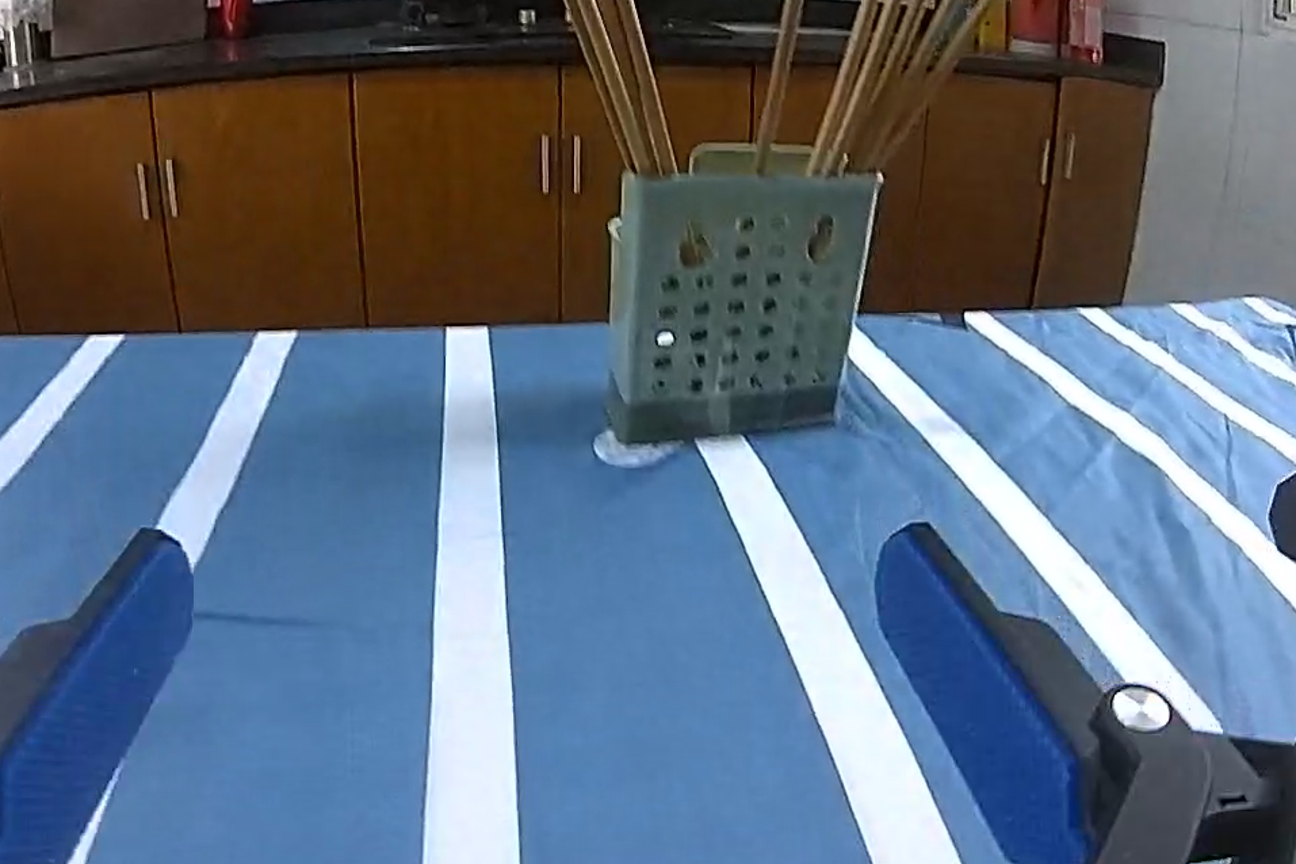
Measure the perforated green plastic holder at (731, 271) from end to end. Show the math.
Real span ≈ 15.4 cm
Edge pixels: (739, 432), (746, 145)
Apparent span = sqrt((746 - 739)^2 + (432 - 145)^2) = 287 px
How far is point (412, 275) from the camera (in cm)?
155.9
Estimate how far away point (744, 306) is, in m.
0.407
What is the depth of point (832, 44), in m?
1.585
